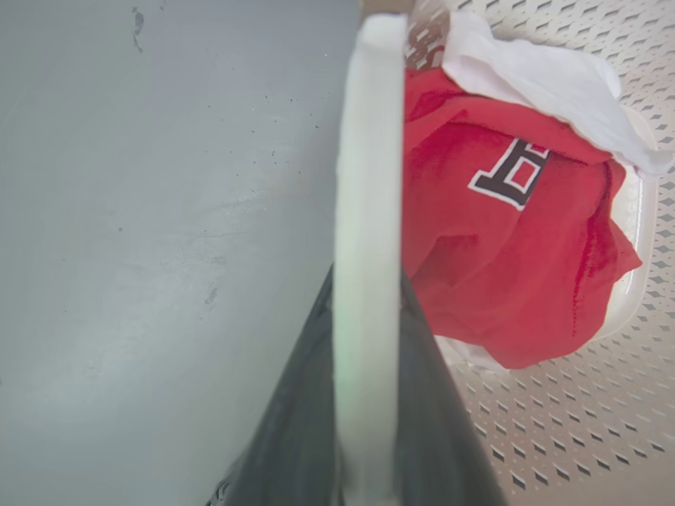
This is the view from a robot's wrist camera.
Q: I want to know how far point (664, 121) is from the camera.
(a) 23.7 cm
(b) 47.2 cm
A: (a) 23.7 cm
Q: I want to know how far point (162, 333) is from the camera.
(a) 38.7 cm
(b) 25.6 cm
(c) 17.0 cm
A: (a) 38.7 cm
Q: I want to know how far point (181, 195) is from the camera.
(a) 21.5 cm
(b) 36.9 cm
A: (b) 36.9 cm
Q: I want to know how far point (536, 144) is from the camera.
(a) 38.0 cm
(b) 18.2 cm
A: (b) 18.2 cm
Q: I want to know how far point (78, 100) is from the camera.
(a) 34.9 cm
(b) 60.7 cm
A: (a) 34.9 cm
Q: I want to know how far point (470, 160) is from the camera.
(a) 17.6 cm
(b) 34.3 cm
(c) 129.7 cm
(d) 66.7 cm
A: (a) 17.6 cm
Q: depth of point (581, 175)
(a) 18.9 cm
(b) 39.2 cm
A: (a) 18.9 cm
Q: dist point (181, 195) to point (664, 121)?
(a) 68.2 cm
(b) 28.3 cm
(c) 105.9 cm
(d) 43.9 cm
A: (d) 43.9 cm
